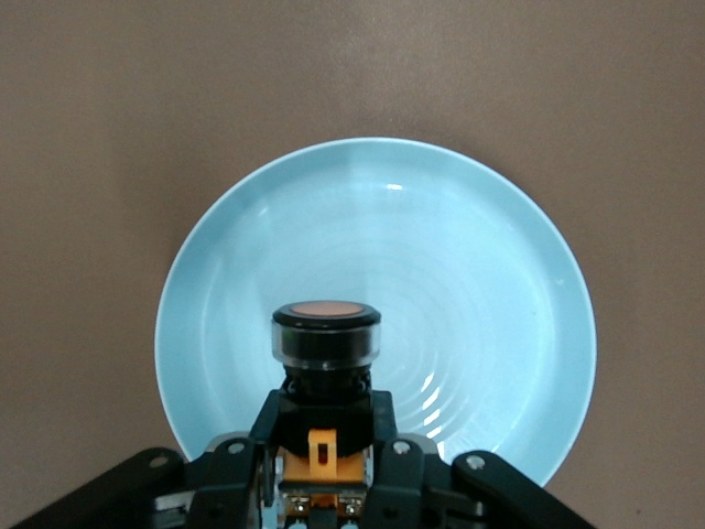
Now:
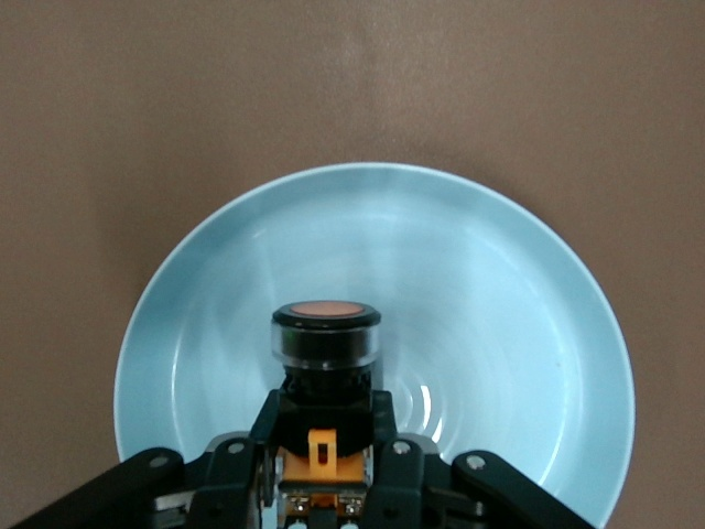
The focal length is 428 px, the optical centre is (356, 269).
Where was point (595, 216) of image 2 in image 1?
[565, 184]
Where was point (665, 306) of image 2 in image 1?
[627, 263]
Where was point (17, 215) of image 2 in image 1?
[66, 188]
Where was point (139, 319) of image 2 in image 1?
[175, 273]
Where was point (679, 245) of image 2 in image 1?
[638, 209]
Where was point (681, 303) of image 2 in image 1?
[640, 260]
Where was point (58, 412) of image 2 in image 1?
[102, 360]
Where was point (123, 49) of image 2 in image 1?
[157, 42]
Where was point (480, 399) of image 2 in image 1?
[467, 344]
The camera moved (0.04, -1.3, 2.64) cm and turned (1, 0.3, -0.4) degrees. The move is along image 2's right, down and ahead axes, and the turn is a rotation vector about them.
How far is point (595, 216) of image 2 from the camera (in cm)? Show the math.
Match in image 1: (565, 184)
Lens distortion: small
Without the rotation = (565, 184) rotated by (-1, -0.3, 0.4) degrees = (562, 193)
Parallax in x = 562 - 595 = -33 px
Pixels from centre = 562 - 356 = 206 px
Depth = (focal length × move right - pixels from centre × move ahead) / parallax = (428 × 0.04 - 206 × 2.64) / (-33) = (17.12 - 543.84) / (-33) = -526.72 / (-33) = 16.0 cm
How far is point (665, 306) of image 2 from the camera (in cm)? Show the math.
Match in image 1: (627, 263)
Lens distortion: small
Without the rotation = (627, 263) rotated by (-1, -0.3, 0.4) degrees = (624, 272)
Parallax in x = 624 - 665 = -41 px
Pixels from centre = 624 - 356 = 268 px
Depth = (focal length × move right - pixels from centre × move ahead) / parallax = (428 × 0.04 - 268 × 2.64) / (-41) = (17.12 - 707.52) / (-41) = -690.4 / (-41) = 16.8 cm
